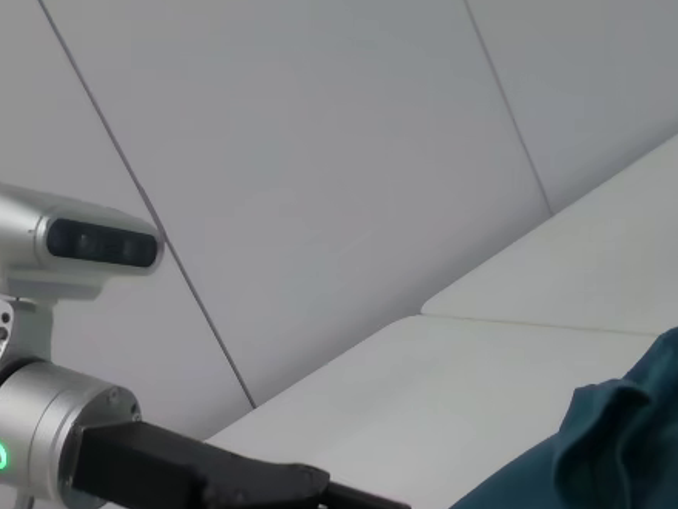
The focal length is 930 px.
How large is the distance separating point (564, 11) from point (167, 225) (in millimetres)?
478

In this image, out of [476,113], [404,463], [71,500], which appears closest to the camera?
[71,500]

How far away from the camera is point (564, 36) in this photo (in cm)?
101.1

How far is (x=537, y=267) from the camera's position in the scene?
2.837 feet

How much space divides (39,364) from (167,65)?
480mm

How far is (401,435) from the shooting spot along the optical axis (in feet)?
2.166

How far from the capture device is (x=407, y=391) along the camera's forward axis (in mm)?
731

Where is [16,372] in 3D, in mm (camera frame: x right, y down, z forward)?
(-145, 53, 413)

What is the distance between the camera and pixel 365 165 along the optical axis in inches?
36.66

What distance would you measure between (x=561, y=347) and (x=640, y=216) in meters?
0.245

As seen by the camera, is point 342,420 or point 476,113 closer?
point 342,420

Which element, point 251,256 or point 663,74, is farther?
point 663,74

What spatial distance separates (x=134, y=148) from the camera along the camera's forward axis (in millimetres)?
842

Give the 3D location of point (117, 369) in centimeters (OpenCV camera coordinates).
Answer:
(-20.3, 10.6, 84.6)

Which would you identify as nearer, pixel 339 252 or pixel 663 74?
pixel 339 252

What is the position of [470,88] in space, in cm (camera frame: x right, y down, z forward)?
(13.3, -16.8, 97.1)

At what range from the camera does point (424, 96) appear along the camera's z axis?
951 millimetres

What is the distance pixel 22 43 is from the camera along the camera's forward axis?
0.790 metres

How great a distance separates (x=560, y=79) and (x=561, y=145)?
0.069 metres

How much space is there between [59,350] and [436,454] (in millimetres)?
384

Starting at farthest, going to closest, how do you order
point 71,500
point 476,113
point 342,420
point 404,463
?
point 476,113
point 342,420
point 404,463
point 71,500

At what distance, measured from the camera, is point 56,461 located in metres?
0.382

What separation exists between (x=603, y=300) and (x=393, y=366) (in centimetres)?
17.9
